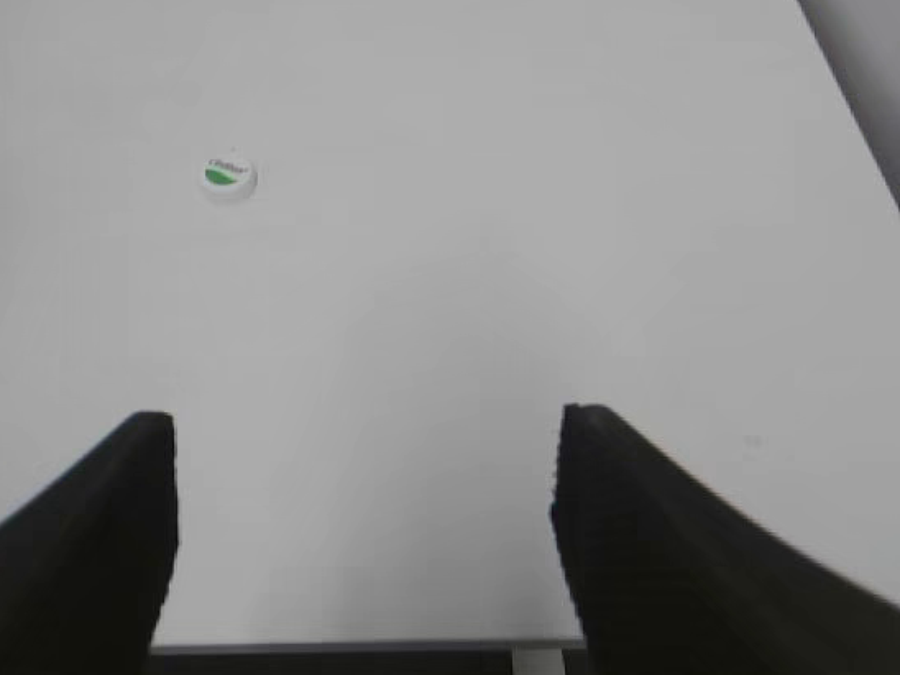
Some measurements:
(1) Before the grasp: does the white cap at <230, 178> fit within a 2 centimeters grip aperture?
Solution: No.
